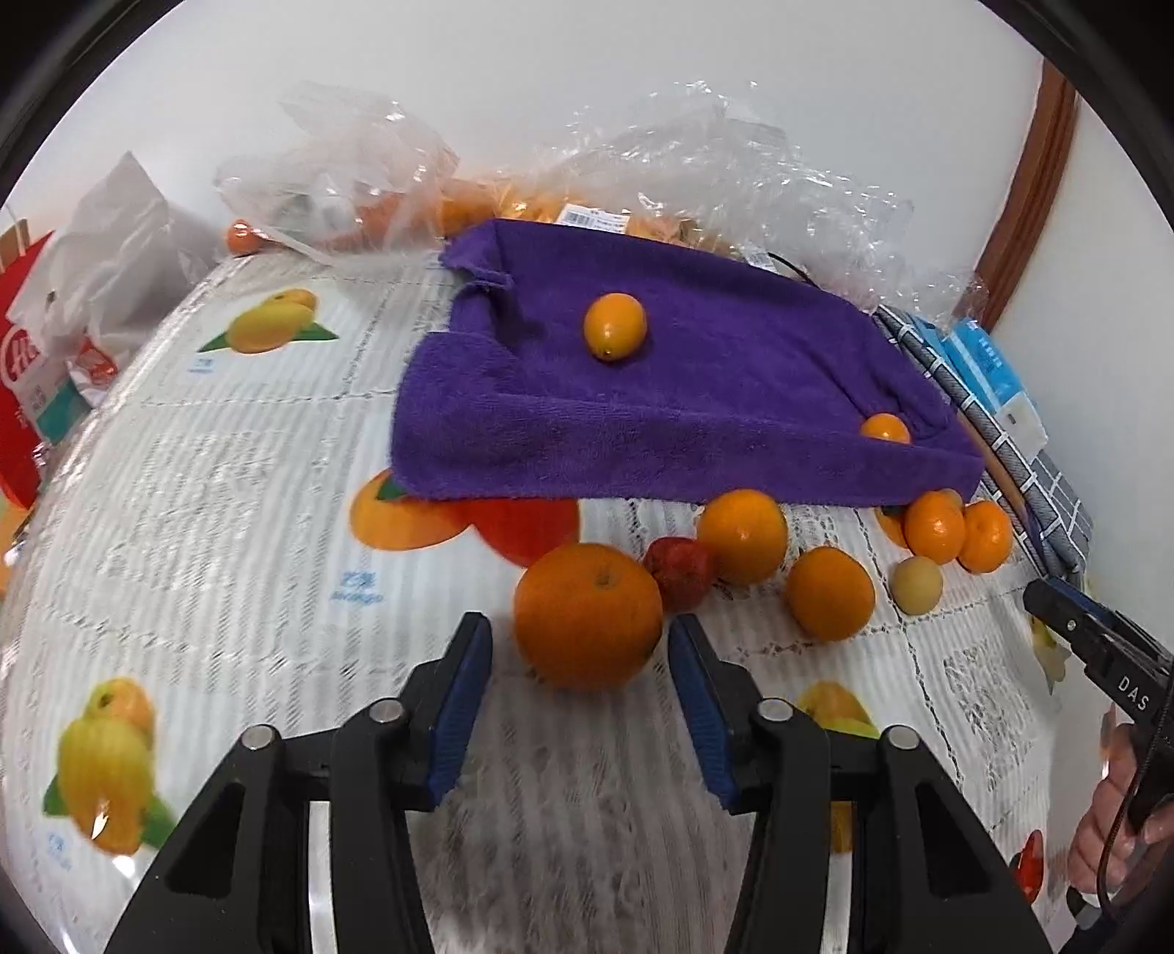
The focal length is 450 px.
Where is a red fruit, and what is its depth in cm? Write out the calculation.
Location: (682, 568)
Opposite edges: (667, 537), (698, 603)
Size in the image = √((698 − 667)² + (603 − 537)²) = 73 px
Real size ≈ 2.3 cm
Distance = focal length × real size ÷ size in the image = 450 × 2.3 ÷ 73 = 14.2 cm
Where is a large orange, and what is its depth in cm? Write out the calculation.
Location: (588, 614)
Opposite edges: (514, 616), (662, 616)
Size in the image = 662 − 514 = 148 px
Real size ≈ 3.8 cm
Distance = focal length × real size ÷ size in the image = 450 × 3.8 ÷ 148 = 11.6 cm
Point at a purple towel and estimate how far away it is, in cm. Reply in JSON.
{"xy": [756, 376], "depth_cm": 25.0}
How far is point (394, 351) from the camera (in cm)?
20.4
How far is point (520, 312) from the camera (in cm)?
23.6
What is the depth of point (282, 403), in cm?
16.8
